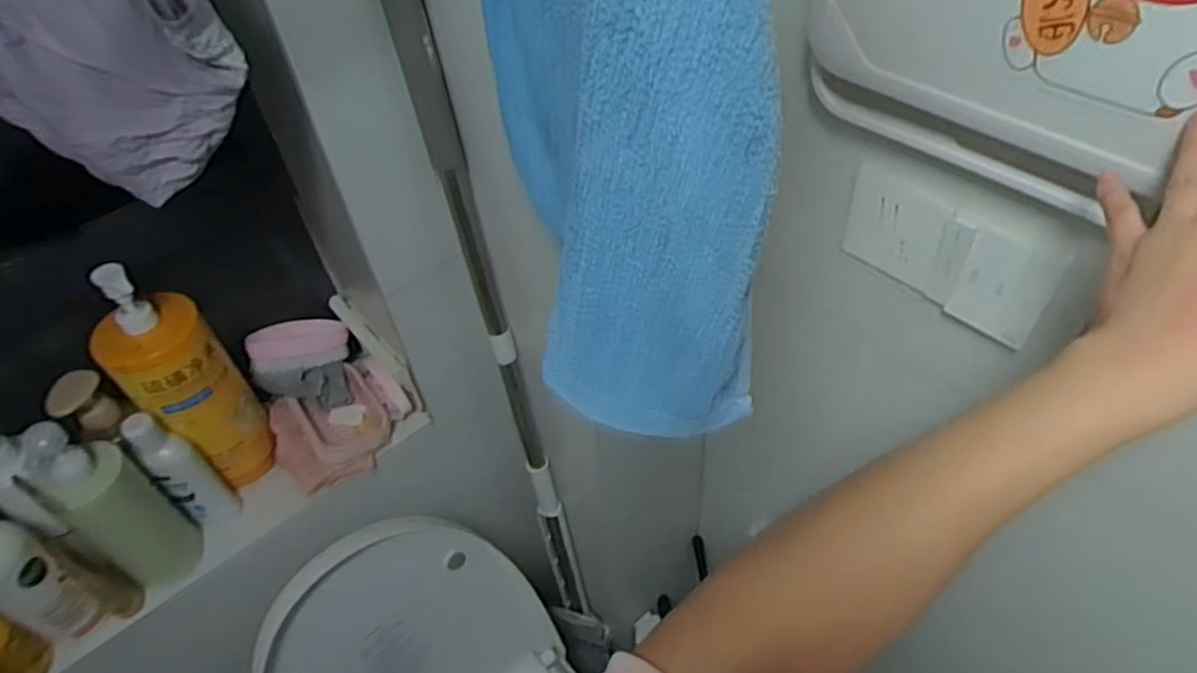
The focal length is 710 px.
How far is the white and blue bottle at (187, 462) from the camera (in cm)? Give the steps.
Edges: (130, 415), (230, 519)
True size ≈ 16.6 cm
Size in pixels = √((230 − 130)² + (519 − 415)²) = 144 px
Distance from the camera = focal length × true size / size in pixels = 710 × 16.6 / 144 = 81.8 cm
